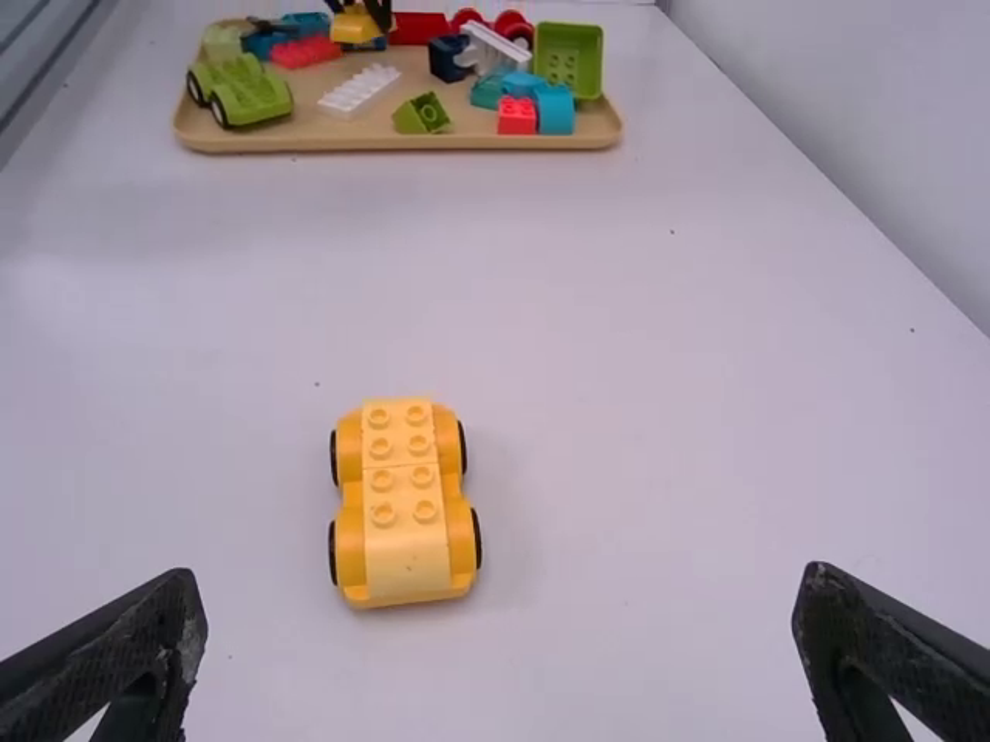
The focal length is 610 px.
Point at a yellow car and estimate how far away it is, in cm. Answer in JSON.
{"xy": [404, 544], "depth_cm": 23.1}
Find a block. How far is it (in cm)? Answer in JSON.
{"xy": [351, 96], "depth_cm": 53.4}
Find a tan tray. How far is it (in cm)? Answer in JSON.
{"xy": [311, 130], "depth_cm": 50.7}
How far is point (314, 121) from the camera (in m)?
0.517
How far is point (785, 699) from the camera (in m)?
0.240
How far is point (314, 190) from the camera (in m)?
0.450
